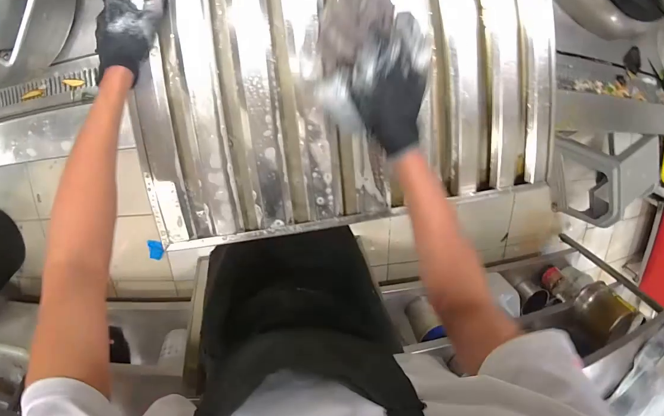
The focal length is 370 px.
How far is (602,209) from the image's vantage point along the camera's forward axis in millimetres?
1341

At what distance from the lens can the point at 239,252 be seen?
79.0 cm

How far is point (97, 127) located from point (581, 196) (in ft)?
6.75

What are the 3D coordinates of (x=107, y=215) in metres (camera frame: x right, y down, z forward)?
(-0.215, 0.011, 0.305)

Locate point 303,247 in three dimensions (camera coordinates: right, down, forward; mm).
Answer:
(-59, 84, 772)

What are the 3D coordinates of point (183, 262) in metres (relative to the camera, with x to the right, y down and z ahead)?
(-0.620, 0.235, 1.443)

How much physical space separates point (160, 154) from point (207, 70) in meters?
0.13

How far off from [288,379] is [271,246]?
513 mm

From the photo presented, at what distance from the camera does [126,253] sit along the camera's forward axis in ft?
4.70

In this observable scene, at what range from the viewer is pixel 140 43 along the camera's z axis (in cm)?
36.3

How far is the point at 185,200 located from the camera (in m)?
0.50

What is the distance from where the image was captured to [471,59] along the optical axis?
473 millimetres

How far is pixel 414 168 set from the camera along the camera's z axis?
42.2 cm

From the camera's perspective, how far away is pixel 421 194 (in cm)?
42.2

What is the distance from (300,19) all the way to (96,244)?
1.153 feet

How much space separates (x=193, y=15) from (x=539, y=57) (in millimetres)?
522

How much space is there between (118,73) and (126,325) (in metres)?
1.65

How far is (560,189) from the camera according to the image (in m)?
1.53
